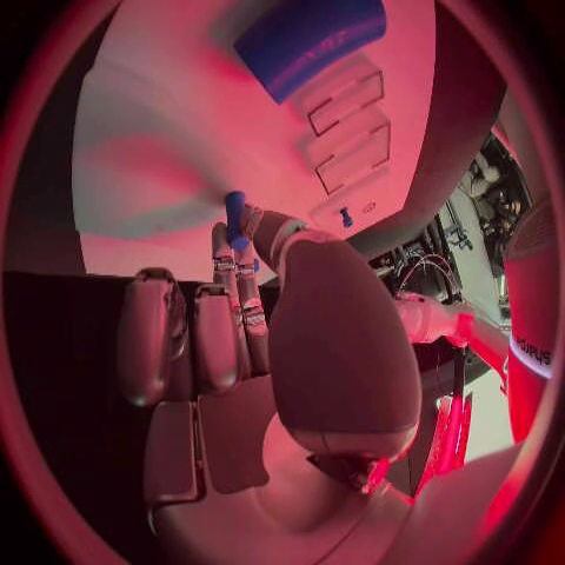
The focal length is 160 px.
Operator: Tell me the distance from the camera to the spot at (x=223, y=206). (in centimeters) Answer in a sentence.
Robot: The camera is 14.2 centimetres from the spot at (x=223, y=206).
Operator: Where in the image can you see a small blue peg? It may not be in the frame, in which case answer "None".
Robot: (x=234, y=218)
